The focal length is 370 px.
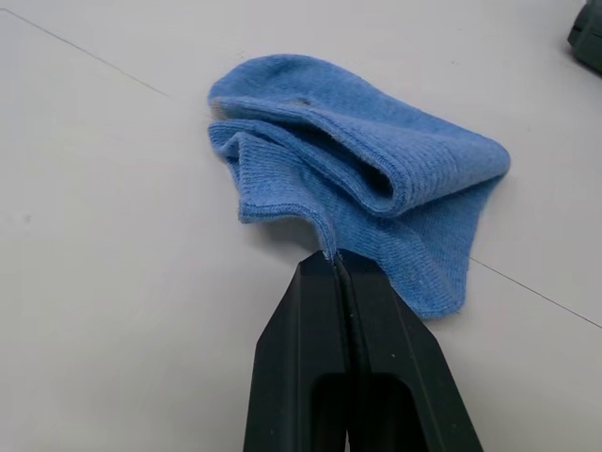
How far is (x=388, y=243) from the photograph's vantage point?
10.3 centimetres

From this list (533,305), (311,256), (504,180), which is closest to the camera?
(311,256)

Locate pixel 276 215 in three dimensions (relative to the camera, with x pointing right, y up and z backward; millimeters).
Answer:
(-7, 2, -97)

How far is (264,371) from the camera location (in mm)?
59

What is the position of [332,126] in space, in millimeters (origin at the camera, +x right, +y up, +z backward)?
(9, 28, -108)

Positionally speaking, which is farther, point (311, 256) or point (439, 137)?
point (439, 137)

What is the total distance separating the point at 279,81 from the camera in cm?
14.9

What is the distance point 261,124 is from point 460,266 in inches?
3.04

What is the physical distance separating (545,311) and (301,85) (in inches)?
4.71

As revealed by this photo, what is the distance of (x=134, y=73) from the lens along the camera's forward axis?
153 millimetres

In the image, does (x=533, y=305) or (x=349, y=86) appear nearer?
(x=533, y=305)

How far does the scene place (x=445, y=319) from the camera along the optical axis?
10.7cm

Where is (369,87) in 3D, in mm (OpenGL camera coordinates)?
(28, 57, -153)

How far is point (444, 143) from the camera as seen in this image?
11.3cm

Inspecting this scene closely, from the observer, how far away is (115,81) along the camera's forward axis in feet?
0.49

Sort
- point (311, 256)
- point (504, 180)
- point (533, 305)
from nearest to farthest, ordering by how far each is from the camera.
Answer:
point (311, 256), point (533, 305), point (504, 180)

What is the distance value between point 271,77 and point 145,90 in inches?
2.03

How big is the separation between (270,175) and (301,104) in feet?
0.16

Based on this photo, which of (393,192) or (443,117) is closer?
(393,192)

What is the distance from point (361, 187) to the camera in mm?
105

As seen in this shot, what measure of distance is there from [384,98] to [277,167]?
0.221 ft

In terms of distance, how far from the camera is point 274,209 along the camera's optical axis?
9.7cm
